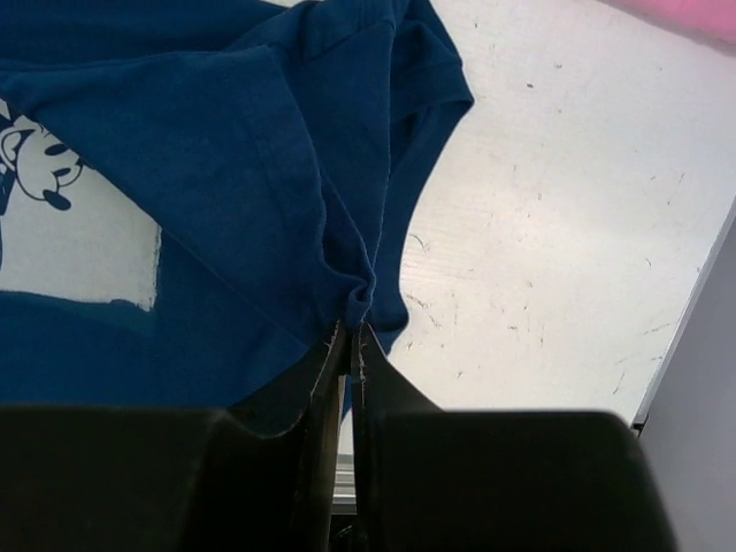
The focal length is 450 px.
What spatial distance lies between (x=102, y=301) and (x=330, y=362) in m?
0.247

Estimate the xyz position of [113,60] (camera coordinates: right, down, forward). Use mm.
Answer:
(-135, -118, 235)

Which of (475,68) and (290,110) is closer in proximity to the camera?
(290,110)

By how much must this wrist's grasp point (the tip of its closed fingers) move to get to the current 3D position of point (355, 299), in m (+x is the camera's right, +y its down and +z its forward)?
(0.002, -0.011, 0.006)

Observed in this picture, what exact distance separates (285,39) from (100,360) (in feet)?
0.785

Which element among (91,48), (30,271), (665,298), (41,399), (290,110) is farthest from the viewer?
(665,298)

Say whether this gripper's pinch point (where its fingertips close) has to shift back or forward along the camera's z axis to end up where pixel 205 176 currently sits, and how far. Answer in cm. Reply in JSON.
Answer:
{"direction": "forward", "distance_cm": 6.7}

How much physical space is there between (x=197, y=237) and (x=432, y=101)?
0.516 feet

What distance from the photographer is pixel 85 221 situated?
0.895 ft

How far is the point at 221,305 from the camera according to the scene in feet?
0.997

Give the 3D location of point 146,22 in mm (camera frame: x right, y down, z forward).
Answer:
(-117, -137, 235)

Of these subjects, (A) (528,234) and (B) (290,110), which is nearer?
(B) (290,110)

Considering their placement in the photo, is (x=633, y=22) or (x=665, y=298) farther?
(x=665, y=298)

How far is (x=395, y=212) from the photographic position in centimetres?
29.9

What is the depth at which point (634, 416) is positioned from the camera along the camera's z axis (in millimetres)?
408

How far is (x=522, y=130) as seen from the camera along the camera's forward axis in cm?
29.7

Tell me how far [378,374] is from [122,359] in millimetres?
271

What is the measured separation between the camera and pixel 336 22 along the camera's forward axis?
0.756 feet

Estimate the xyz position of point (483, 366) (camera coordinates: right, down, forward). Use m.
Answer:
(0.092, 0.067, 0.360)

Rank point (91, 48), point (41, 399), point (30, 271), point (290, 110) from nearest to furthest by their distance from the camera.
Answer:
point (290, 110) < point (91, 48) < point (30, 271) < point (41, 399)

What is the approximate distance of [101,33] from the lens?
0.233m

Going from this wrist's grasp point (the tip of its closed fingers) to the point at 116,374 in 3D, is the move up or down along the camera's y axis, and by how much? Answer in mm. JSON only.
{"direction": "down", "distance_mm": 47}

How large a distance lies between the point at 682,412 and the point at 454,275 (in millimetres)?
275

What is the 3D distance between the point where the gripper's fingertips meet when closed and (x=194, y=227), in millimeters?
111

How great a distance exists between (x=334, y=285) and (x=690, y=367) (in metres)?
0.403

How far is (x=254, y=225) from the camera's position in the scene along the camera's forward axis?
0.211m

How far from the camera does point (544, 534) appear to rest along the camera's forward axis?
30 mm
